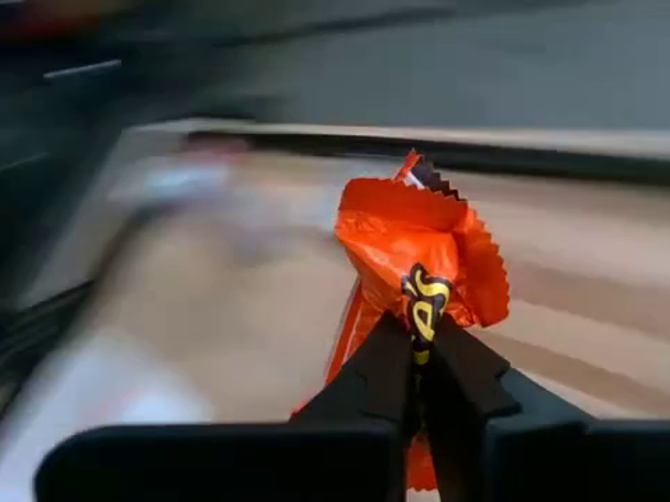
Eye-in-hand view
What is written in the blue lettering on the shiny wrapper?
The visible lettering on the wrapper is yellow, not blue.
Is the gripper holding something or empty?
holding something
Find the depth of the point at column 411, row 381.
0.080 metres.
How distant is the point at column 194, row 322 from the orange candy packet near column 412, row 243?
0.423 metres.
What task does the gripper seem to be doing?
picking up a wrapped snack
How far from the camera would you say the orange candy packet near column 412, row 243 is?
0.103 metres.
